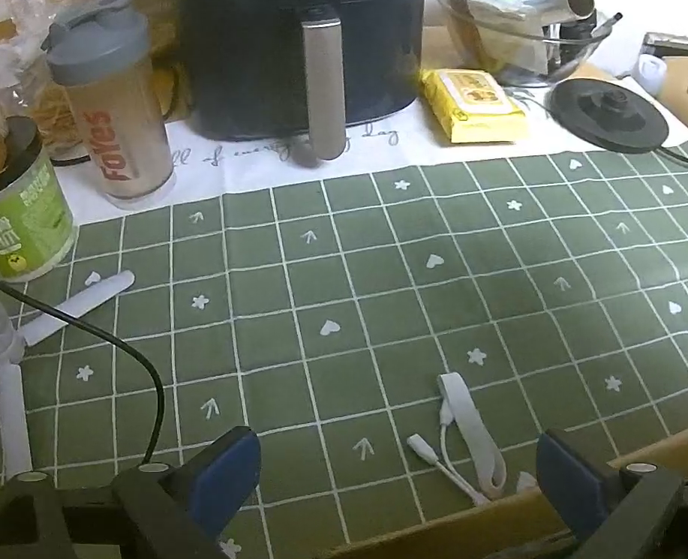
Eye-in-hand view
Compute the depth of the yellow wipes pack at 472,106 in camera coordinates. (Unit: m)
0.551m
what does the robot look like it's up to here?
it may be about to pick up the short white cable lying between its fingers, though nothing is gripped yet.
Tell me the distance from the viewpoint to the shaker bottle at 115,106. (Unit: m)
0.424m
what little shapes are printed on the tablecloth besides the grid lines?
hearts, arrows and flowers
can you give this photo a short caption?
cluttered table seen from a gripper
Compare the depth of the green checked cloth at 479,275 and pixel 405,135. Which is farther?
pixel 405,135
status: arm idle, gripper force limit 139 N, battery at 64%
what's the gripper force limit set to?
the gripper force limit is 139 N.
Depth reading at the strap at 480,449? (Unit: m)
0.347m
